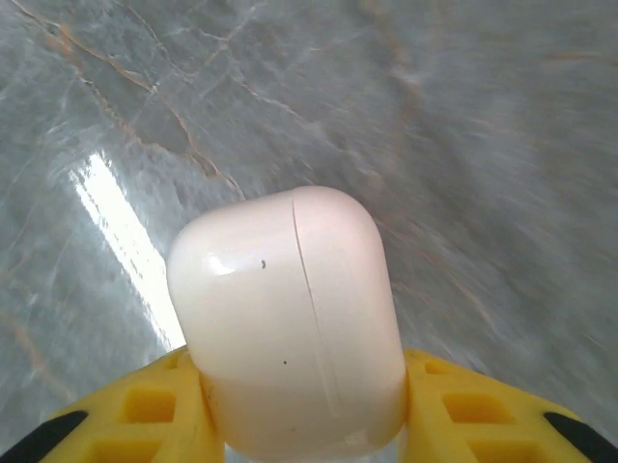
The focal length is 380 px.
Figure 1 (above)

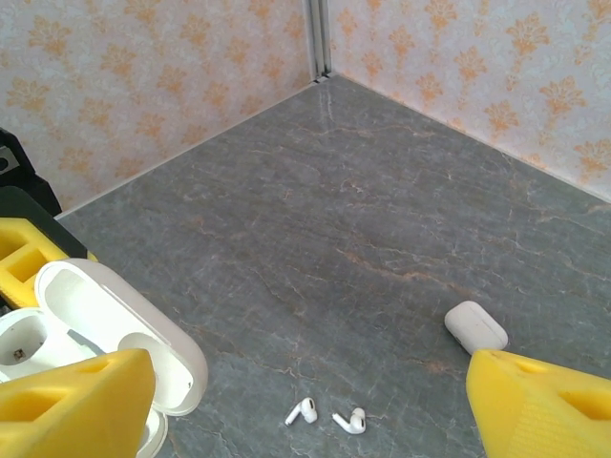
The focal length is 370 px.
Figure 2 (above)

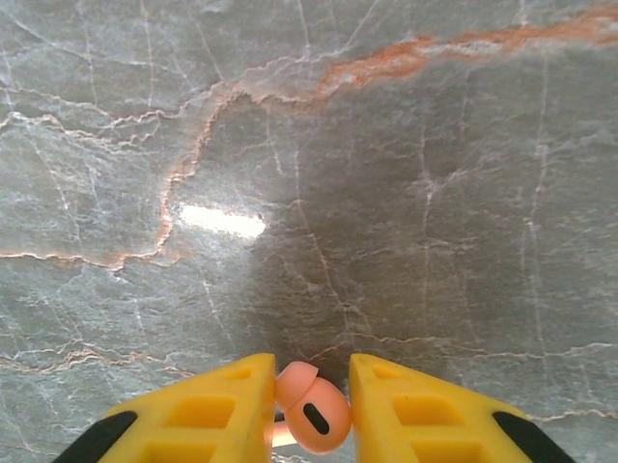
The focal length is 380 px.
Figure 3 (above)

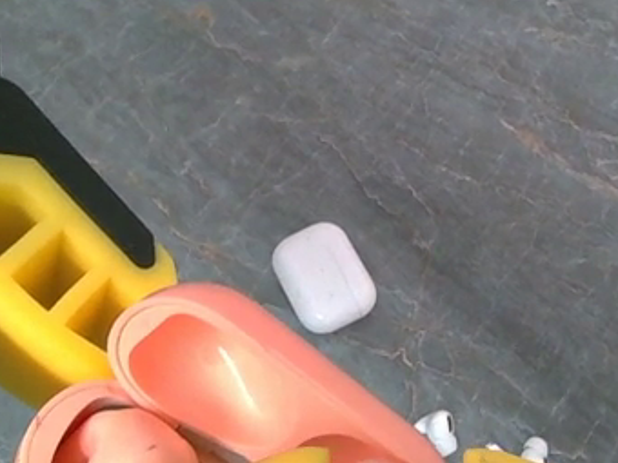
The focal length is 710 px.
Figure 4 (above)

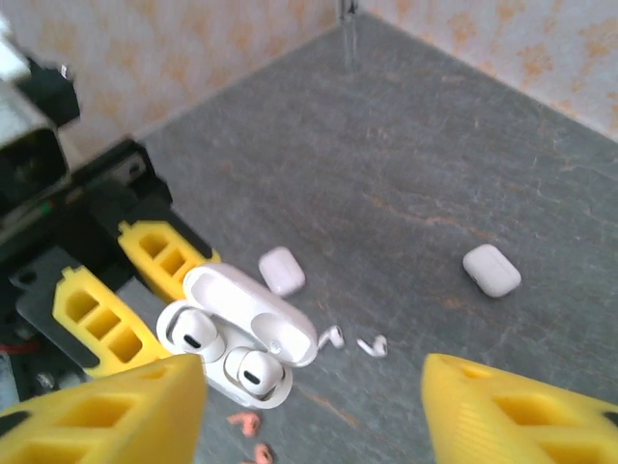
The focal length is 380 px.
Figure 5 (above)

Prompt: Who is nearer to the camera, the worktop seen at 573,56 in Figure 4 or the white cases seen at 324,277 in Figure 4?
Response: the white cases

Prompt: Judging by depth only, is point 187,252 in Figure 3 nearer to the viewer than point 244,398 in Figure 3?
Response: no

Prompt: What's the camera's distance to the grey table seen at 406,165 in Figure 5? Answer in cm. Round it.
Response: 54 cm

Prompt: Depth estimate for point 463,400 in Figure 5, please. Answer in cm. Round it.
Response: 7 cm

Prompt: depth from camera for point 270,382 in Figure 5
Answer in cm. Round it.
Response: 14 cm

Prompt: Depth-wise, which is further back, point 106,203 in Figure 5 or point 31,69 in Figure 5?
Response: point 106,203 in Figure 5

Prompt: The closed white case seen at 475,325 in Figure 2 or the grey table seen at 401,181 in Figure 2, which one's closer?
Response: the closed white case

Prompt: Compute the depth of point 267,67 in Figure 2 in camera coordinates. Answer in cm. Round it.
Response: 79 cm

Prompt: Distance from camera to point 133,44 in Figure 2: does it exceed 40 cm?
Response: yes

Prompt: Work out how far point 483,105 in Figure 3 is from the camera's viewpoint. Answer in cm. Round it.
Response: 7 cm

